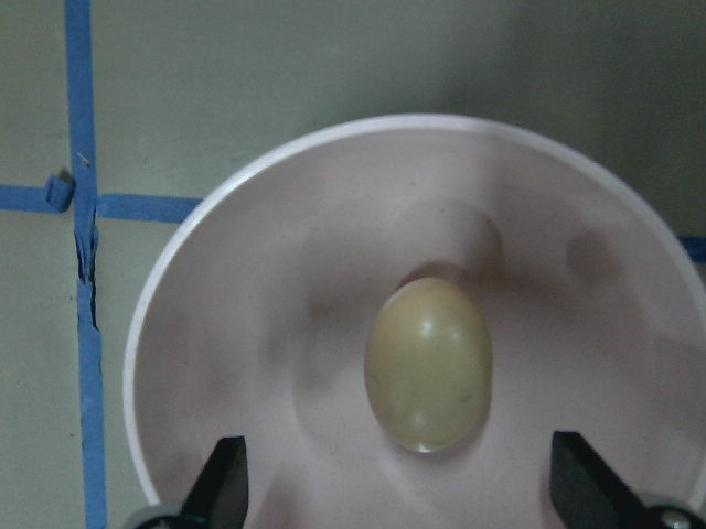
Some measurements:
Is the egg at [430, 349] inside 19 mm of the manipulator's finger tips? (yes/no)
no
